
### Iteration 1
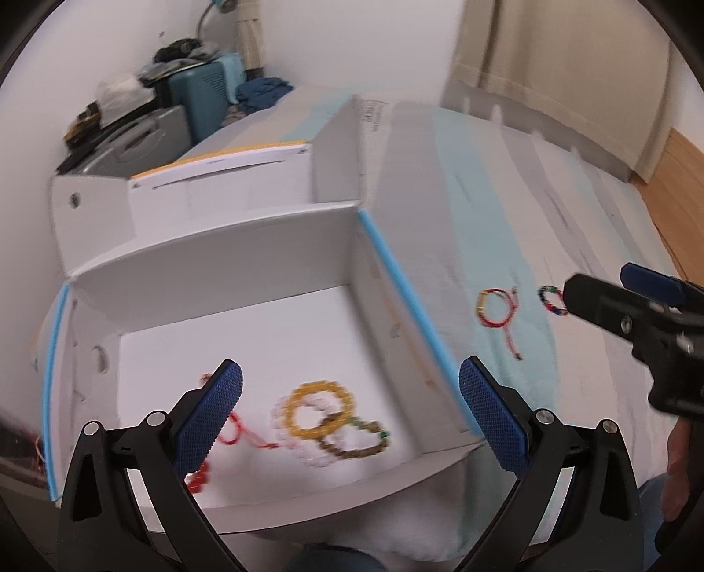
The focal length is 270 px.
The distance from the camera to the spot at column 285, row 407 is 243 millimetres.

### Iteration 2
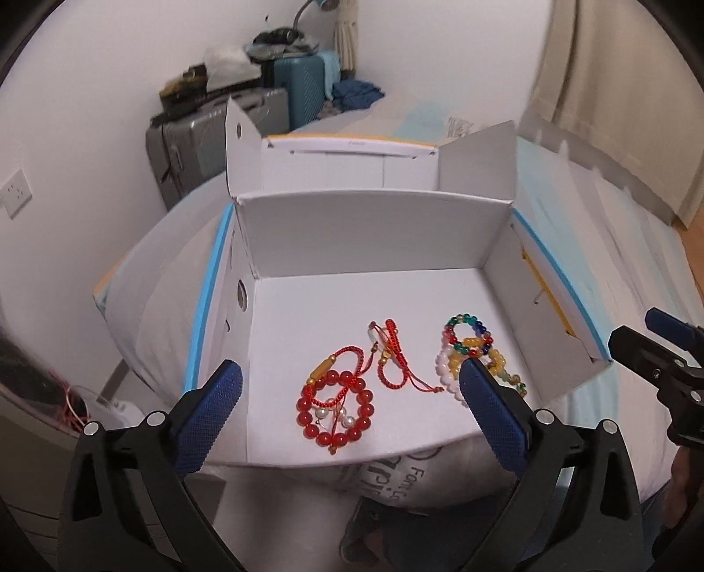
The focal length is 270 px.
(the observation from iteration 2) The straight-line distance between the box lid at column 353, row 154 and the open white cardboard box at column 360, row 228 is 241 millimetres.
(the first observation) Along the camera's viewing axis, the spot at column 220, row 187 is 401 millimetres out.
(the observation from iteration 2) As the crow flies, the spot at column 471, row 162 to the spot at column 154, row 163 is 847 millimetres.
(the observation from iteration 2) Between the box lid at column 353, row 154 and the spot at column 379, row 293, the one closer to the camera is the spot at column 379, row 293.
